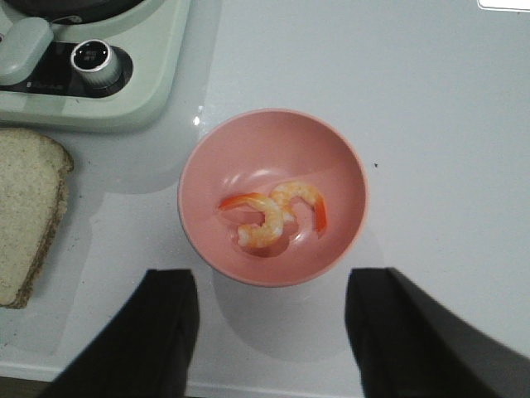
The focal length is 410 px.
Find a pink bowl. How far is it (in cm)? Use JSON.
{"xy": [260, 149], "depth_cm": 34.0}
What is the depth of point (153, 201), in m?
0.35
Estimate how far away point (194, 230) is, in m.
0.29
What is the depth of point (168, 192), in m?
0.36
